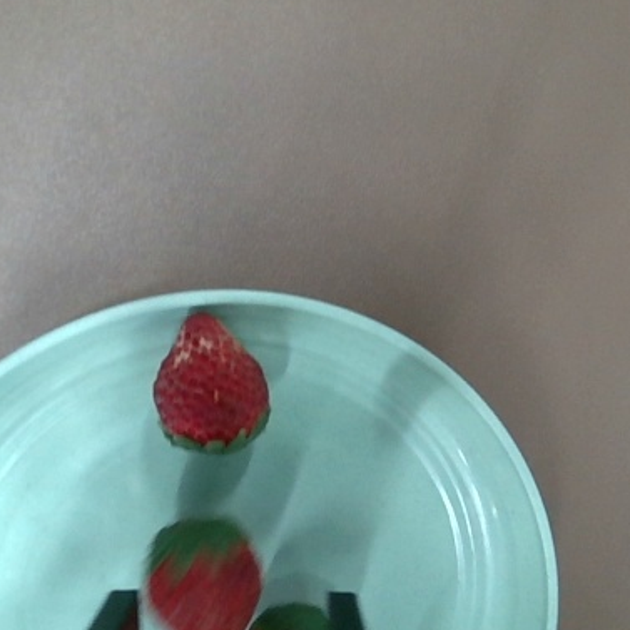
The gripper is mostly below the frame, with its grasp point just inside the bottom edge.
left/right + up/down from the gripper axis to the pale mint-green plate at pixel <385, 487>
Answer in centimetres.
right: 4.5 cm, then up: 2.7 cm

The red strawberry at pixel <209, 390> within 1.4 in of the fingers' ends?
no

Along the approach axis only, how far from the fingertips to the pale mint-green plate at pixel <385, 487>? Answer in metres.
roughly 0.038 m

